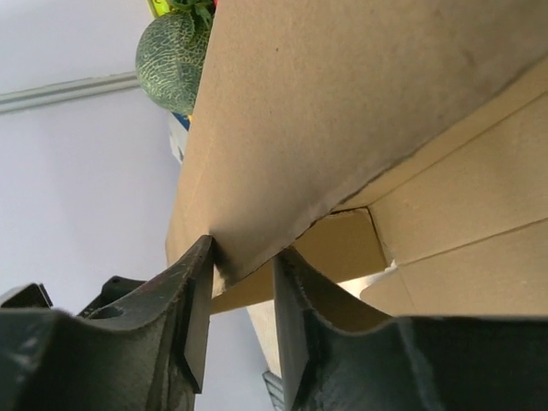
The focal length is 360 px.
Would the gripper still be short of the green fruit near <174, 42> after advancing 0.7 m in the direction it points? Reply YES or NO. NO
What's the horizontal offset of the green fruit near <174, 42> from the tool tip in this view in metres? Digits only. Positive means left. +0.08
